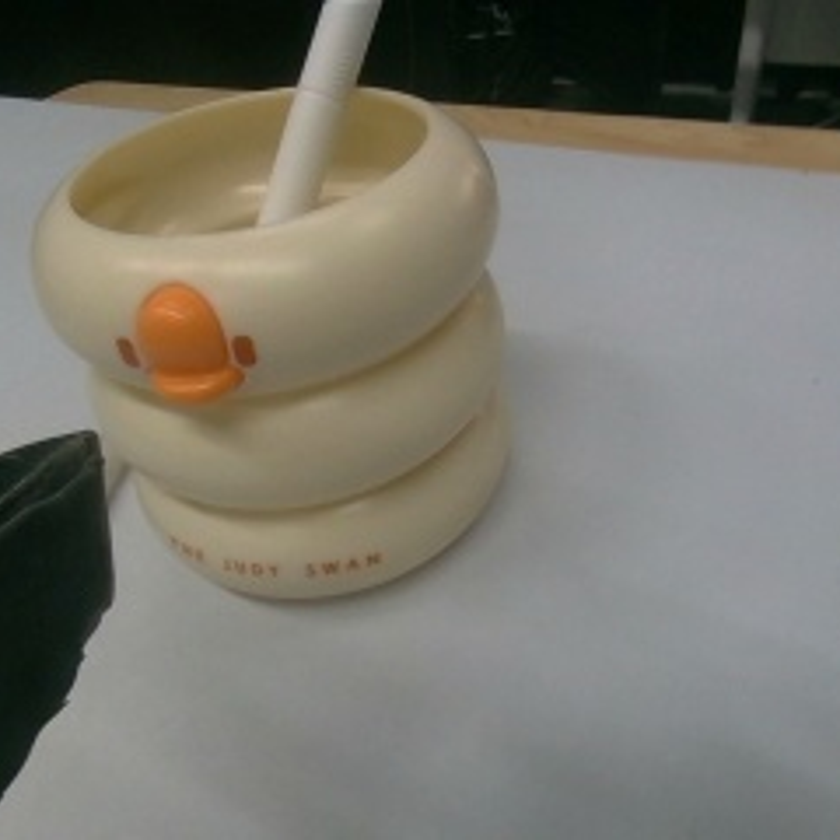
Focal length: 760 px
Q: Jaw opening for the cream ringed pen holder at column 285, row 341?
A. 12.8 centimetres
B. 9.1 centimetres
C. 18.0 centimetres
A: B
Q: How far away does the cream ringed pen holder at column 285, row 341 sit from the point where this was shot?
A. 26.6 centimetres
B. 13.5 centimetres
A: B
